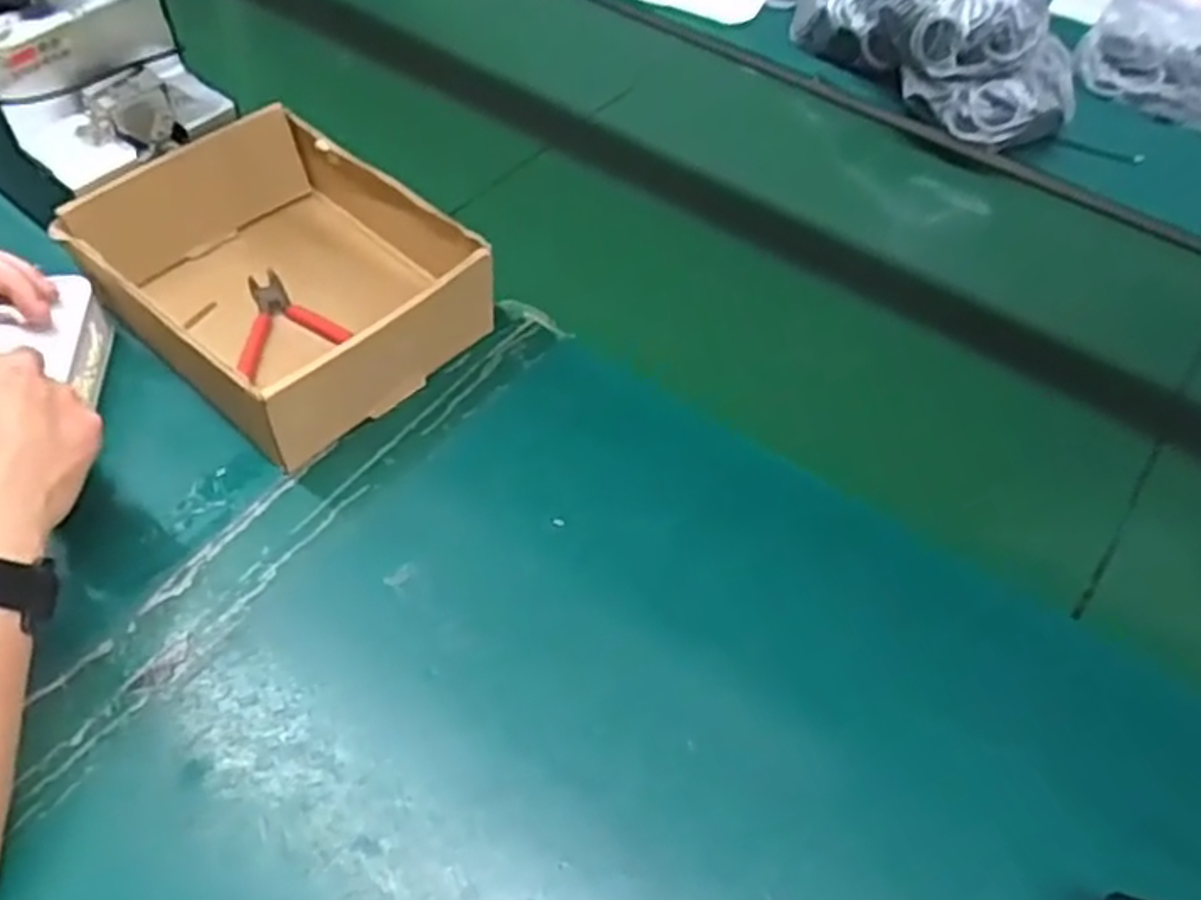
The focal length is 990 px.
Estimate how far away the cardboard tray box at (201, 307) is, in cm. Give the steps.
Opposite edges: (161, 155), (406, 400)
True size ≈ 21.9 cm
Size in the image = √((406 - 161)² + (400 - 155)²) = 346 px
Distance from the camera = focal length × true size / size in the image = 990 × 21.9 / 346 = 62.7 cm
